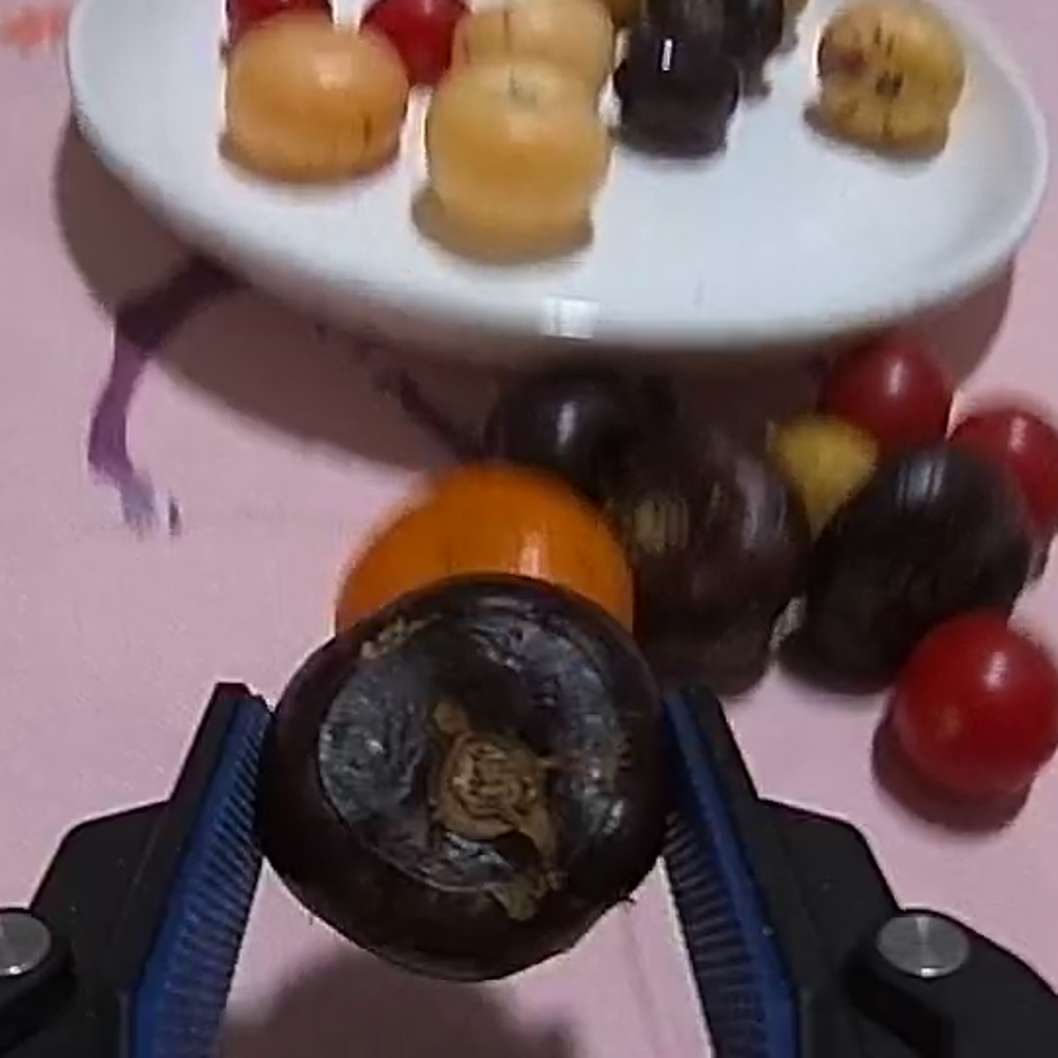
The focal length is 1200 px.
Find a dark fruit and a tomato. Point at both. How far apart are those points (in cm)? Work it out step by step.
Dark fruit: pixel (459, 779), depth ≈ 10.8 cm
Tomato: pixel (980, 709), depth ≈ 17.1 cm
Offset across the image ≈ 8.2 cm
Depth offset = 17.1 - 10.8 = 6.3 cm
Total distance = √(offset across the image² + depth offset²) = √(8.2² + 6.3²) = 10.3 cm
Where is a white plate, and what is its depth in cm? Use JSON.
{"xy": [785, 243], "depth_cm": 28.0}
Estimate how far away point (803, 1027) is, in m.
0.073
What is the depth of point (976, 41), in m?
0.318
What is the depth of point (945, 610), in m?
0.188
